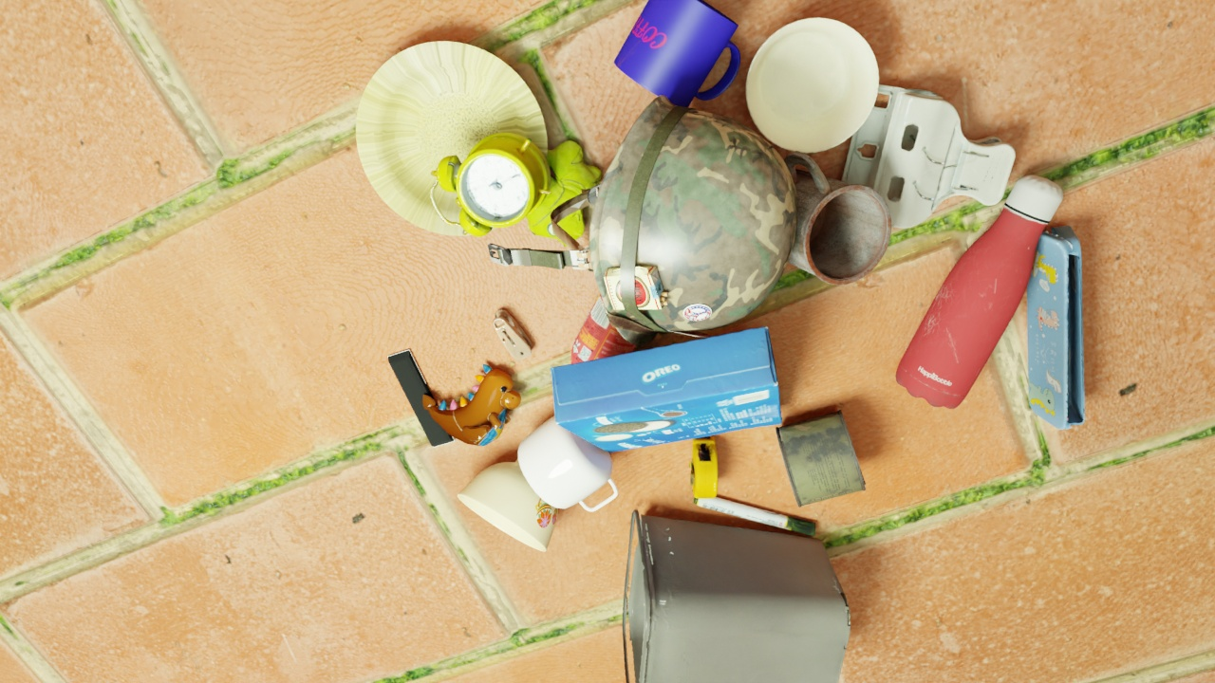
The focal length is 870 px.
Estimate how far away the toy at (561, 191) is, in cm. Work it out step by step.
Edge pixels: (575, 140), (544, 237)
Physical span ≈ 10.0 cm
Span in pixels = √((575 − 544)² + (237 − 140)²) = 102 px
Depth = focal length × physical span / span in pixels = 870 × 10.0 / 102 = 85.3 cm
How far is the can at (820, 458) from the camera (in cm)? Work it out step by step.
Edge pixels: (811, 418), (833, 498)
Physical span ≈ 8.9 cm
Span in pixels = √((833 − 811)² + (498 − 418)²) = 83 px
Depth = focal length × physical span / span in pixels = 870 × 8.9 / 83 = 93.3 cm
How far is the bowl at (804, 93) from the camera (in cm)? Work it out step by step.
Edge pixels: (812, 17), (812, 153)
Physical span ≈ 12.3 cm
Span in pixels = 153 − 17 = 136 px
Depth = focal length × physical span / span in pixels = 870 × 12.3 / 136 = 78.7 cm
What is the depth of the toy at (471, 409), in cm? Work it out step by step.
Edge pixels: (430, 416), (512, 376)
Physical span ≈ 10.1 cm
Span in pixels = √((512 − 430)² + (416 − 376)²) = 91 px
Depth = focal length × physical span / span in pixels = 870 × 10.1 / 91 = 96.6 cm
